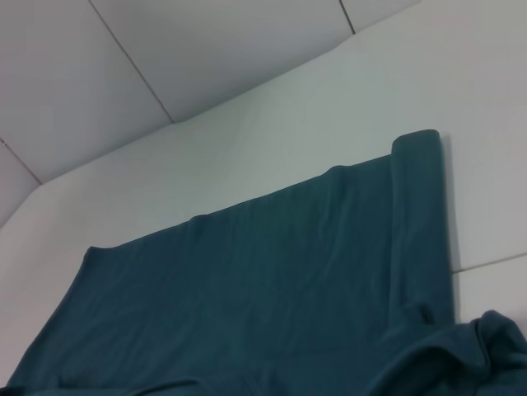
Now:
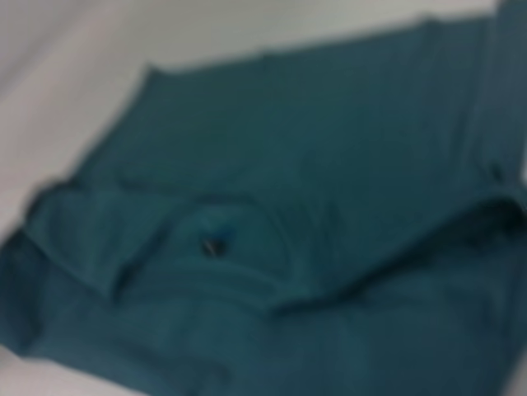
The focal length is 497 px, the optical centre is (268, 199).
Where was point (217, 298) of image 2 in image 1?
out of view
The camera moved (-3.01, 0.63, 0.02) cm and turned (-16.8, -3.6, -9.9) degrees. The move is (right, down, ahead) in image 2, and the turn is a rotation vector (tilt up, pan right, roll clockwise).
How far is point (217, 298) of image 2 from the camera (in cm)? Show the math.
Same point in image 1: out of view, so can't triangulate
Depth by eye: about 34.9 cm
